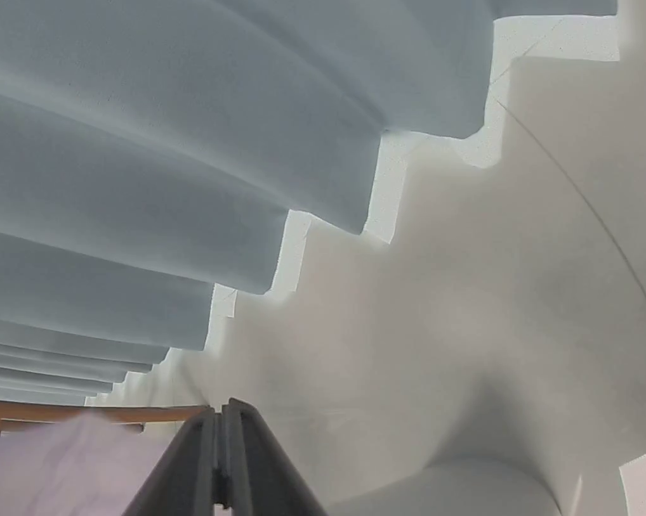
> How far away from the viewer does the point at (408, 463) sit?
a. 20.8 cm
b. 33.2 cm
b. 33.2 cm
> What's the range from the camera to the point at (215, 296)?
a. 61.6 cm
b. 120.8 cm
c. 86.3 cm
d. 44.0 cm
a. 61.6 cm
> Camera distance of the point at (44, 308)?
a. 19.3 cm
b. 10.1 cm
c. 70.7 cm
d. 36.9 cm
d. 36.9 cm
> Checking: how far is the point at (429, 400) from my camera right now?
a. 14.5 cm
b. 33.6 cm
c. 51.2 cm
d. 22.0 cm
b. 33.6 cm
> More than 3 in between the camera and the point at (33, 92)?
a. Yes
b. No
a. Yes
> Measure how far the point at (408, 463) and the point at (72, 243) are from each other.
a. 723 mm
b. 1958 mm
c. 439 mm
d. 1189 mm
c. 439 mm
